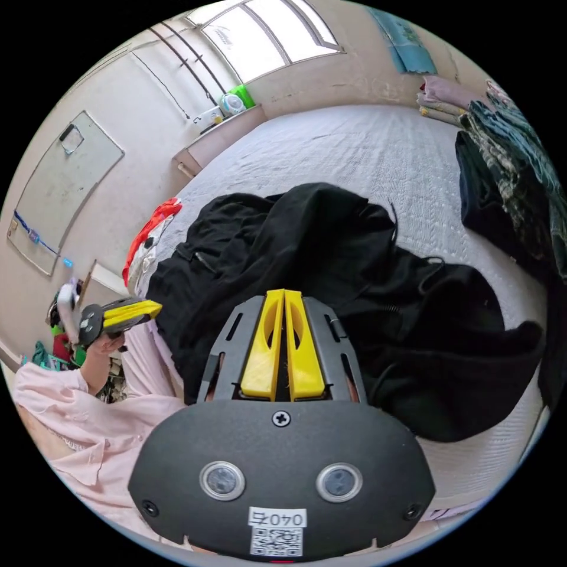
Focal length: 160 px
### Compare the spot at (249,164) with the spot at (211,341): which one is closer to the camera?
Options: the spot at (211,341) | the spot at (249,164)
the spot at (211,341)

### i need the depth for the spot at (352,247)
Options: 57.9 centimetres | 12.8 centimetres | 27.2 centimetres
27.2 centimetres

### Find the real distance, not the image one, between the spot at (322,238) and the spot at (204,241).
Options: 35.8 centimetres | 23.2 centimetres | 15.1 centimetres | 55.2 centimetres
35.8 centimetres

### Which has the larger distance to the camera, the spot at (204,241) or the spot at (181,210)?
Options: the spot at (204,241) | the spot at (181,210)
the spot at (181,210)

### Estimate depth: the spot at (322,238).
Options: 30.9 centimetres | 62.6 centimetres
30.9 centimetres

